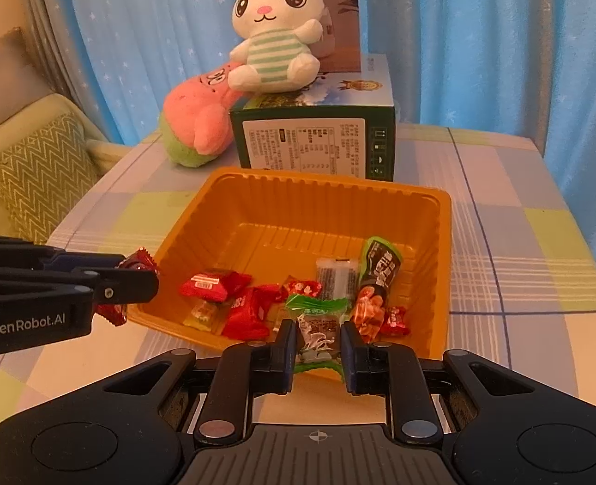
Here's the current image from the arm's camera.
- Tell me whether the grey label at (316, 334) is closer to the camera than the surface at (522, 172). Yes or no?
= Yes.
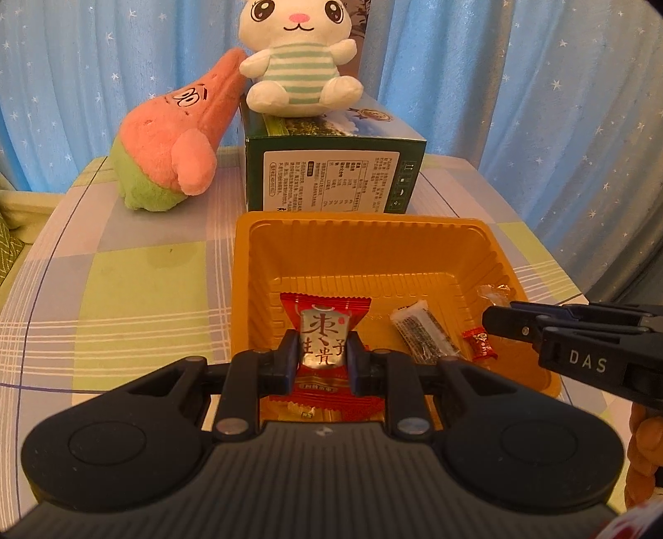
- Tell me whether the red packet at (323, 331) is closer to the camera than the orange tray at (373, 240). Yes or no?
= Yes.
